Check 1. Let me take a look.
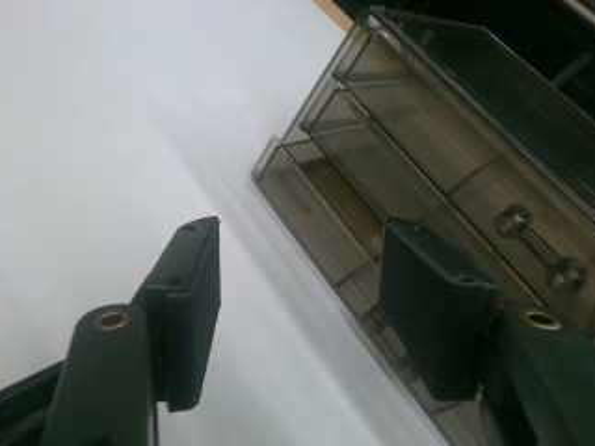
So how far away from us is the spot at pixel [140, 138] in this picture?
20.4 centimeters.
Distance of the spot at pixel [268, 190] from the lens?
22.8 centimeters.
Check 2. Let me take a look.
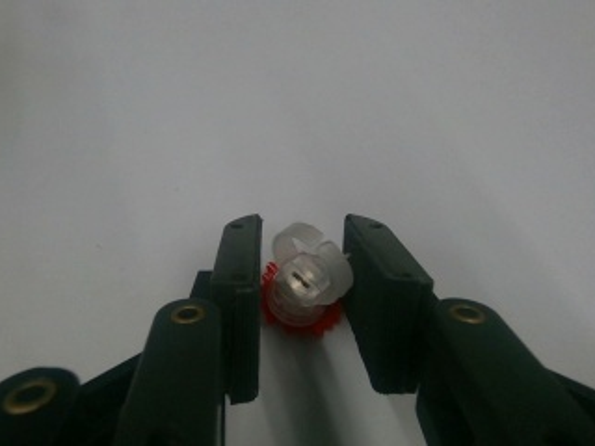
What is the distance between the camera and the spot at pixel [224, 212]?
12.5 centimeters.
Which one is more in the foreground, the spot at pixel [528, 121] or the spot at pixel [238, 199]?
The spot at pixel [238, 199].
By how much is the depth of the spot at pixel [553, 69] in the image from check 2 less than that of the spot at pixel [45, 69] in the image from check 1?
3.2 centimeters.
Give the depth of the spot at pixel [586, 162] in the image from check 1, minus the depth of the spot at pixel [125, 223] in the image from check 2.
11.6 centimeters.
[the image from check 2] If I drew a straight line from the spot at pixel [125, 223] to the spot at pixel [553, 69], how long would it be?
17.2 centimeters.
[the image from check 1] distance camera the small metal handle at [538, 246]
15.5 centimeters.
